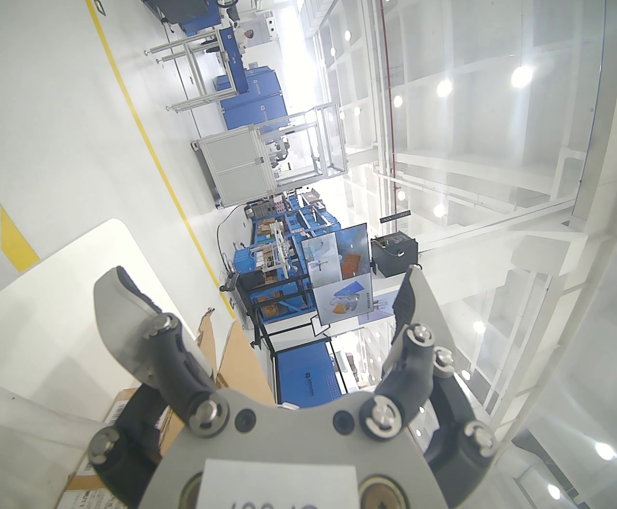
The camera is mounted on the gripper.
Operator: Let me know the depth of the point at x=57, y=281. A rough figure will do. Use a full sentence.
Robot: The point at x=57, y=281 is at a depth of 0.3 m.
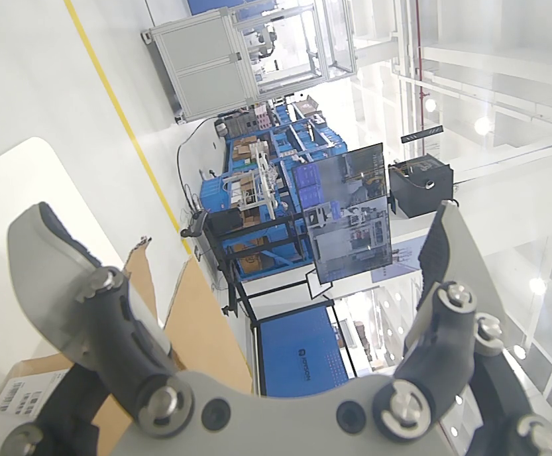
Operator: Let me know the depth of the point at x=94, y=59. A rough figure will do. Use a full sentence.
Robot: The point at x=94, y=59 is at a depth of 1.8 m.
